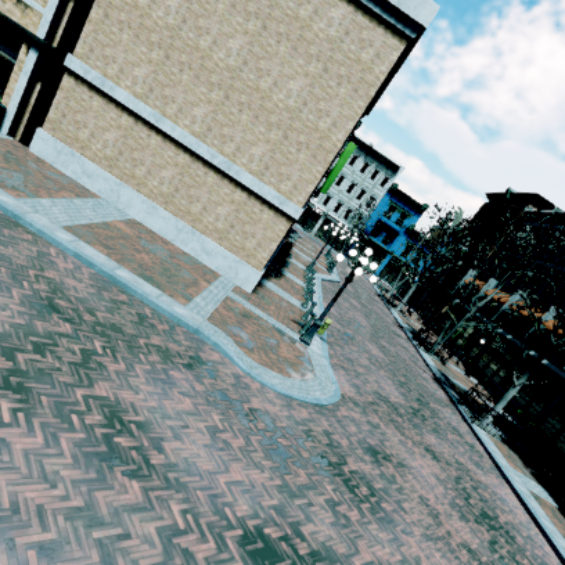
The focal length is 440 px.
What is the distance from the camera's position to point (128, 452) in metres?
5.76

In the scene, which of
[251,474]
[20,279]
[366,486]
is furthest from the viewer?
[366,486]

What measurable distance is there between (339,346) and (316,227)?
46428 millimetres

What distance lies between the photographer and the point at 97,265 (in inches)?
409

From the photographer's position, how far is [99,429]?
581 centimetres

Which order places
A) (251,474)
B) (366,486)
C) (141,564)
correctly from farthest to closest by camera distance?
(366,486), (251,474), (141,564)

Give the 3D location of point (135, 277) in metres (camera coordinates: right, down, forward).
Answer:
(-3.75, -0.08, 11.10)

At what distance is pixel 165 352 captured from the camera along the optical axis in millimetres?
8889

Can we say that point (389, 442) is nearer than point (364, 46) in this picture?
Yes

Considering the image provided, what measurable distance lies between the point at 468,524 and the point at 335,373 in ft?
18.7

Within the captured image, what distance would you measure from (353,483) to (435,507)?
2.65 metres

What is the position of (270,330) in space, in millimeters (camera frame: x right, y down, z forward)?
(-395, 1564, 13864)

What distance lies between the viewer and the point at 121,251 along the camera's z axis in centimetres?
1228

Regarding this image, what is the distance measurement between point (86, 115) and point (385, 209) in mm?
50525

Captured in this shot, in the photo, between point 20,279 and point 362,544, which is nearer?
point 362,544

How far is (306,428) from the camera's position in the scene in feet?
31.4

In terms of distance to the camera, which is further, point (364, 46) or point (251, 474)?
point (364, 46)

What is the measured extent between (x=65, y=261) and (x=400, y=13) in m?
12.2

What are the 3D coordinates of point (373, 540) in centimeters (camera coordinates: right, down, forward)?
(156, 446, 727)

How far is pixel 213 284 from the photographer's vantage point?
14.6m

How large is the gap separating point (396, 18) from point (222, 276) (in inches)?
379

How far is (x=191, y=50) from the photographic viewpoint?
596 inches

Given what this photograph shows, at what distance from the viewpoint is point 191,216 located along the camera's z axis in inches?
633
